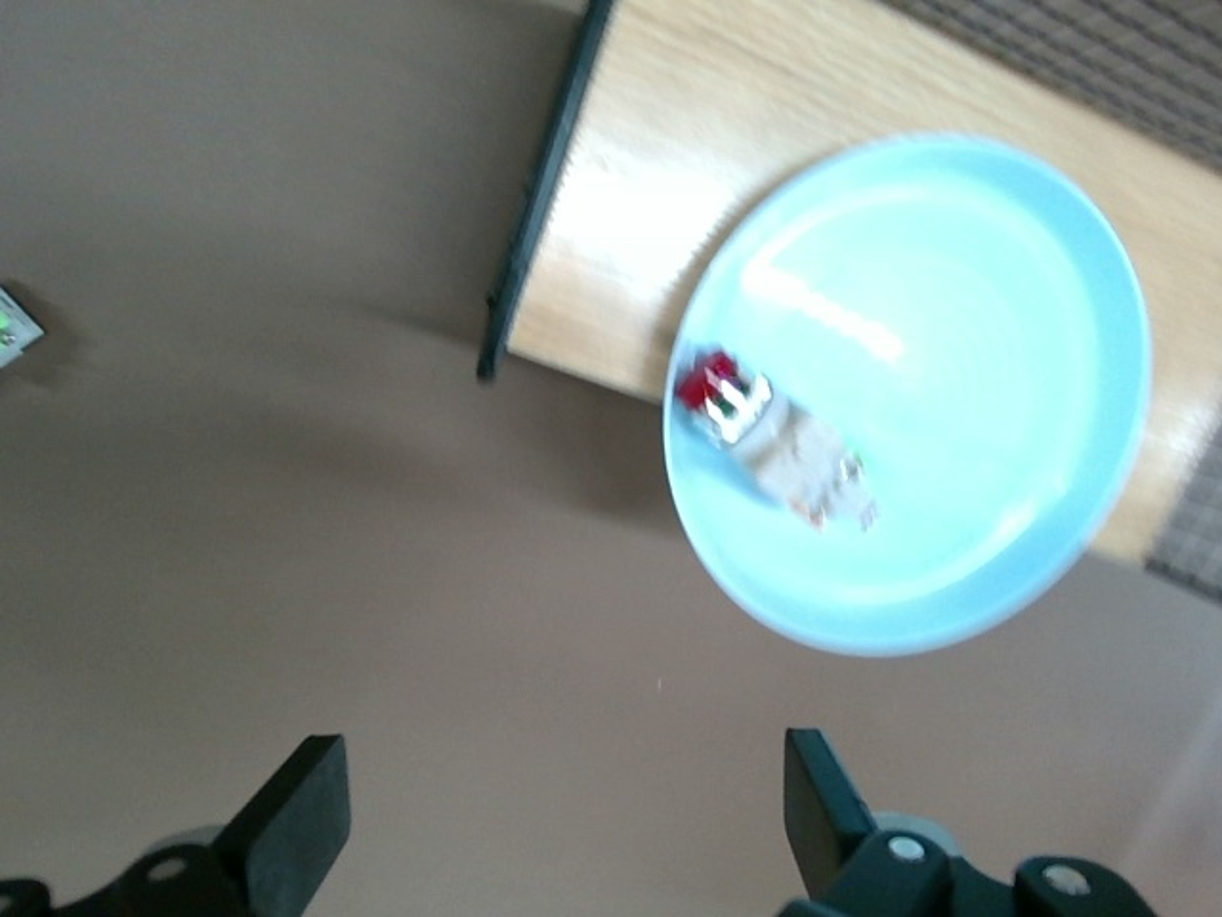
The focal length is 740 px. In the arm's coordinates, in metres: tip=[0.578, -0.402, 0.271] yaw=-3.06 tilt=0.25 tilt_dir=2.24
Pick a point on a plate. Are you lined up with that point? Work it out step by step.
Plate: at (936, 291)
Going straight down, the gripper lands at: (530, 437)
Gap right in the picture: about 0.149 m
Gap up in the picture: about 0.087 m
Picture right, in the arm's axes = (cos(yaw), sin(yaw)) = (cos(-3.06), sin(-3.06)) = (-0.997, -0.082)
Picture up, in the arm's axes = (-sin(yaw), cos(yaw)) = (0.082, -0.997)
Move = gap right * picture right + gap up * picture up = 0.149 * (-0.997, -0.082) + 0.087 * (0.082, -0.997) = (-0.141, -0.099) m
Goal = tip + move = (0.578, -0.402) + (-0.141, -0.099) = (0.437, -0.501) m
Length of the move = sqrt((-0.141)^2 + (-0.099)^2) = 0.172 m
Lined up (within 0.02 m)? 0.172 >= 0.02, so no
